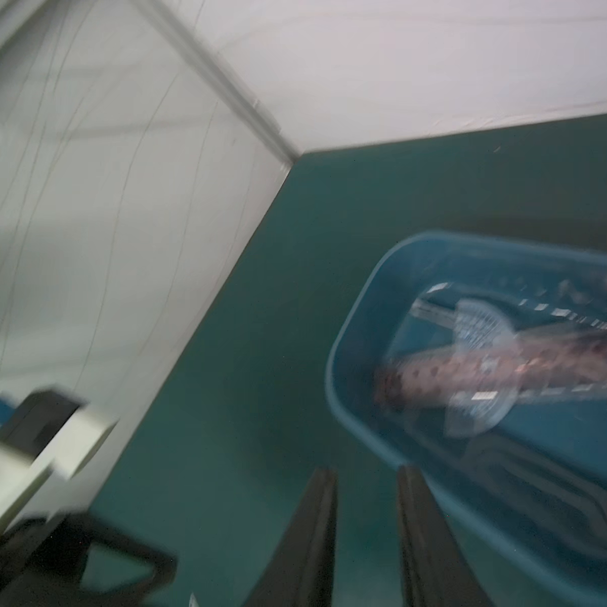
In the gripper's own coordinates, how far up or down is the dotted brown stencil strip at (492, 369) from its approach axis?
Move 8.3cm down.
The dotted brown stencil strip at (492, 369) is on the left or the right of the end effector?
Should be right.
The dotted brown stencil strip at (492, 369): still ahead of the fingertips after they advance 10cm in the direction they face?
yes
